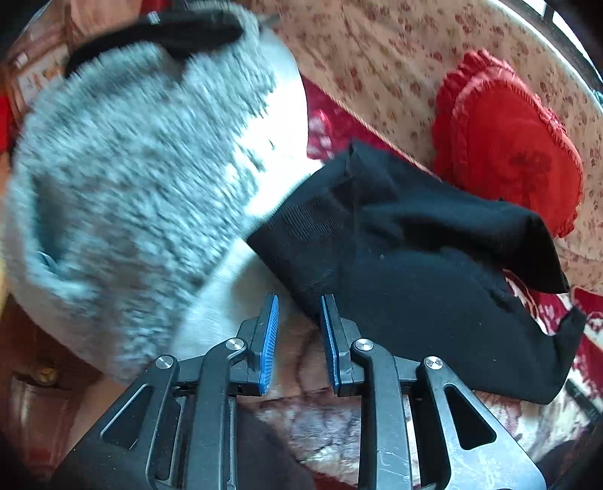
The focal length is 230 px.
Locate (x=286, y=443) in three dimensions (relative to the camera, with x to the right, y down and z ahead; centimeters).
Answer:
(-0.9, 15.7, 13.8)

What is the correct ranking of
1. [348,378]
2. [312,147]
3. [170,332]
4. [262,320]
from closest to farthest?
[348,378], [262,320], [170,332], [312,147]

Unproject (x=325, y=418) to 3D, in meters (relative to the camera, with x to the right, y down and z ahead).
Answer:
(0.021, 0.134, 0.145)

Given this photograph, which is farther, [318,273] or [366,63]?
[366,63]

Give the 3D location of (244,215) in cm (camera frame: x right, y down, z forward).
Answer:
(-4.5, -2.7, 19.0)

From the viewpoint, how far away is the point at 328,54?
37.8 cm

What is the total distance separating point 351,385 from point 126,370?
6.94 inches

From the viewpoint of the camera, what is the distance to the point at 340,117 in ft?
1.056

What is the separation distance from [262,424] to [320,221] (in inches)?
6.57

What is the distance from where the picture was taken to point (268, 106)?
0.704 feet

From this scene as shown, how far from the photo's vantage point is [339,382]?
0.211ft

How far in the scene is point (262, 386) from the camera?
0.066m

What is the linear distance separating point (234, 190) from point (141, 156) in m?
0.082

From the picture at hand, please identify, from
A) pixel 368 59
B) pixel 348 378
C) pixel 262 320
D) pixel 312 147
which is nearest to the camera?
pixel 348 378

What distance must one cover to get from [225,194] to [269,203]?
0.050m

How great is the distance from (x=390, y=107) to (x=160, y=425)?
1.747 ft

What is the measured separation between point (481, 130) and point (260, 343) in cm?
43.5

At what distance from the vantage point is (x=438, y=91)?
30.9 cm

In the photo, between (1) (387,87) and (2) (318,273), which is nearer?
(2) (318,273)

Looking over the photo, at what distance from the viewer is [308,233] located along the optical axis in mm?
159

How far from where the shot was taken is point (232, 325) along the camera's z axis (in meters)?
0.158

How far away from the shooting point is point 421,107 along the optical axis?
0.363m

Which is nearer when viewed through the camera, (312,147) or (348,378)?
(348,378)
